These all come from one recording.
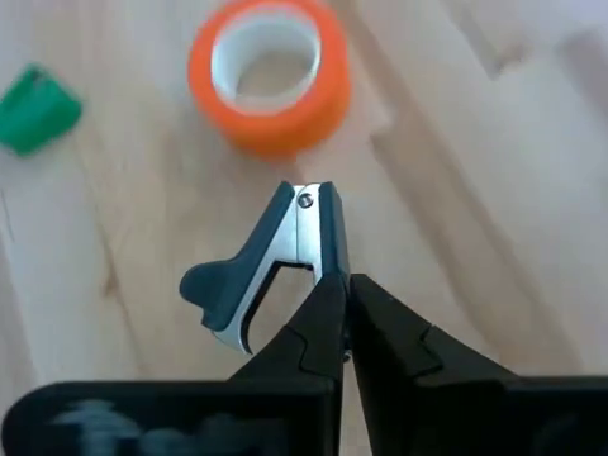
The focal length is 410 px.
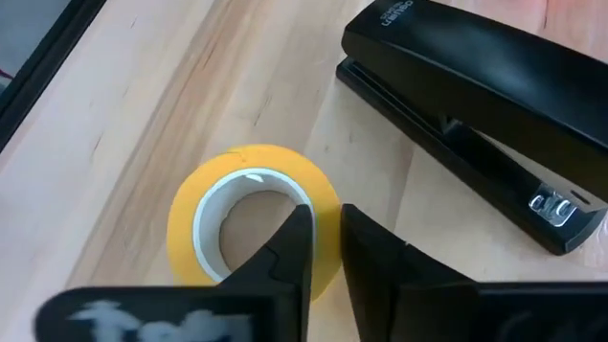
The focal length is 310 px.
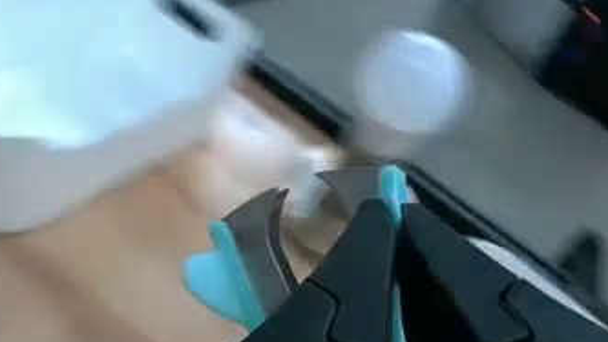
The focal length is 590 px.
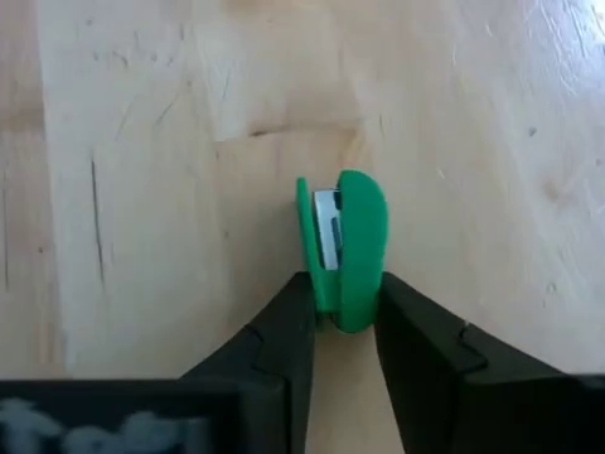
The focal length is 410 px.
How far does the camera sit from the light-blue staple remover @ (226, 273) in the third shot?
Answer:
13.9 in.
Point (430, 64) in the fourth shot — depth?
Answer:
5.0 in.
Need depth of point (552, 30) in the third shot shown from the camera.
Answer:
106.7 in.
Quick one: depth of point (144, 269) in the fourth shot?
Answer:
4.2 in.
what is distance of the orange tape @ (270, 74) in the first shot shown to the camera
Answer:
7.2 in.
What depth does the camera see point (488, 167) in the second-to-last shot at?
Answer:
78.0 in.
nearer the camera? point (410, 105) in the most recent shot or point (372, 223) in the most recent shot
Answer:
Point (372, 223) in the most recent shot.
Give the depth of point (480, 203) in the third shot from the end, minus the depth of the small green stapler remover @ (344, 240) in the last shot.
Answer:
1.0 in.
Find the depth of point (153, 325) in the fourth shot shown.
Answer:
4.1 in.
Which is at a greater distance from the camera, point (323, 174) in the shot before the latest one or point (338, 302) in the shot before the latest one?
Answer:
Point (323, 174) in the shot before the latest one.
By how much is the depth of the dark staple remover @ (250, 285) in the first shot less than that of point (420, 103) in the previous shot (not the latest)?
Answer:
7.1 in.
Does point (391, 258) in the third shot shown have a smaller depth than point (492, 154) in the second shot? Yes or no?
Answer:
Yes.
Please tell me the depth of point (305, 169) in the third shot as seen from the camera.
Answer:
16.5 in.
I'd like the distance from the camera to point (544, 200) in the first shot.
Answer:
6.0 in.
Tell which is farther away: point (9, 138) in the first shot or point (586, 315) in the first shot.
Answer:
Point (9, 138) in the first shot.
